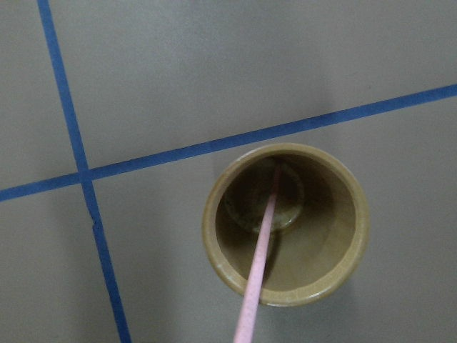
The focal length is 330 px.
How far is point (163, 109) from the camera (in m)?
0.290
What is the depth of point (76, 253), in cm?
29.9
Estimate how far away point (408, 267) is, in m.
0.294
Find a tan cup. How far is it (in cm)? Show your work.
Pixel: (319, 271)
Opposite edges: (203, 224), (368, 224)
Apparent span = 368 − 203 = 165 px
True span ≈ 8.5 cm
Depth = focal length × true span ÷ apparent span = 330 × 8.5 ÷ 165 = 17.0 cm
